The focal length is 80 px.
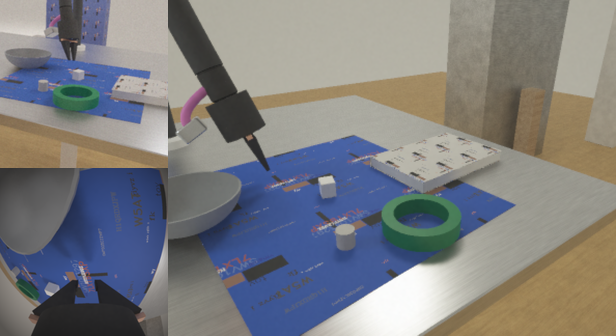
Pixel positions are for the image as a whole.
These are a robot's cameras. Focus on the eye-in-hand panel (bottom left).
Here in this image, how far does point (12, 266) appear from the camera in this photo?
0.693ft

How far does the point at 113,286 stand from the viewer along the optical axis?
0.481 feet

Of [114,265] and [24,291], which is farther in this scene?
[24,291]

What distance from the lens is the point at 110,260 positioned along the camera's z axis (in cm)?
11.7

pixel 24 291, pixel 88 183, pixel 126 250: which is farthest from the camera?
pixel 24 291

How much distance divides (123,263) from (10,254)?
283 mm

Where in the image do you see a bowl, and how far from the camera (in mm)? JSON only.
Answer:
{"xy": [31, 204], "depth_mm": 91}

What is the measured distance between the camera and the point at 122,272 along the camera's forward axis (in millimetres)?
124

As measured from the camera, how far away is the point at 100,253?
0.12m

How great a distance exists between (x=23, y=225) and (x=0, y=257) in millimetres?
289

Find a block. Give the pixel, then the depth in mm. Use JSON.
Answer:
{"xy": [51, 289], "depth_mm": 170}

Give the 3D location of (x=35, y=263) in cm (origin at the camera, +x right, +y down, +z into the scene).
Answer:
(-10.7, 2.5, 16.0)

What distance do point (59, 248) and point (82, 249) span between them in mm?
36

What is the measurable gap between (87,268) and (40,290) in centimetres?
21.3

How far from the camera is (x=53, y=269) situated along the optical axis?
15.5cm

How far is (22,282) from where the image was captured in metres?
0.22

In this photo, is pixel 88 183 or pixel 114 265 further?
pixel 114 265

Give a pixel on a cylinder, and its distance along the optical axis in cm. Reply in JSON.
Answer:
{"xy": [15, 271], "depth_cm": 18.8}

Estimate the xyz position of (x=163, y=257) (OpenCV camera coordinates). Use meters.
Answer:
(0.134, 0.009, 0.093)

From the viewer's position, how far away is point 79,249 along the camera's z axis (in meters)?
0.12
